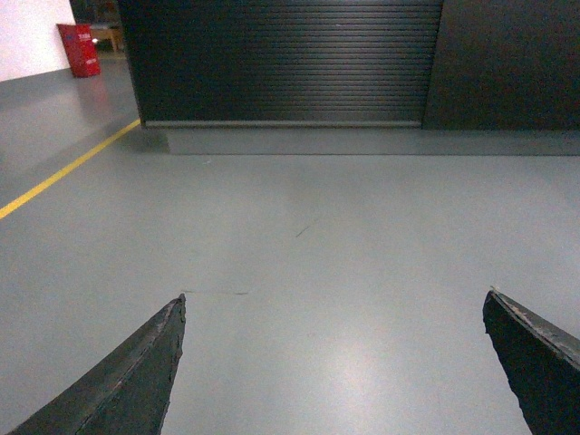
Prompt: When you look at this picture and think about how far things are from the camera, which would you say is nearer, the checkout at (282, 59) or the spot at (91, 417)? Answer in a sentence.
Response: In the comparison between the checkout at (282, 59) and the spot at (91, 417), the closer to the camera is the spot at (91, 417).

Prompt: Is the spot at (539, 384) farther from the camera than the spot at (292, 62)?
Response: no

Prompt: Say how far the checkout at (282, 59) is from the spot at (422, 52). Use m. Answer in a sentence.
Response: The actual distance between the checkout at (282, 59) and the spot at (422, 52) is close to 0.619 metres.

Prompt: How far away does the spot at (422, 52) sit from the point where this was shot in m? Answer in a sentence.
Response: The camera sees the spot at (422, 52) at a depth of 1.597 metres.

